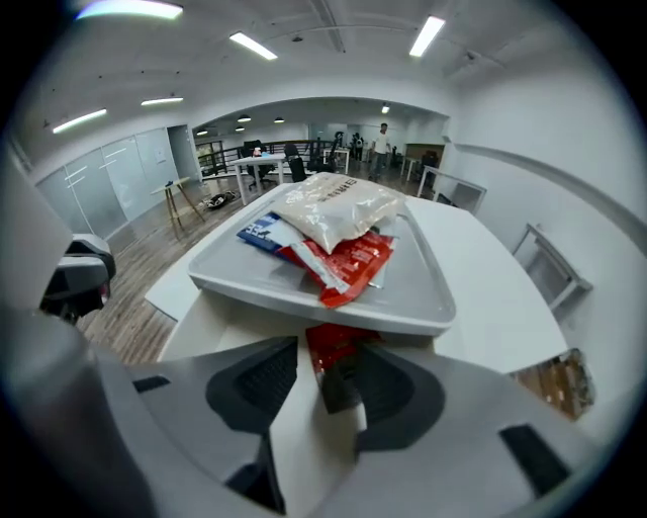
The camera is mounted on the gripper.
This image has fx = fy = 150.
does the point at <223, 208> exceed 40 inches in distance from the camera
Answer yes or no.
yes
Measured from the camera, is the point at <196, 246> farther than the point at <392, 125>? Answer yes or no.
no
distance from camera to the point at <204, 334>? Roughly is fine. Tell me briefly.
Approximately 4 inches.
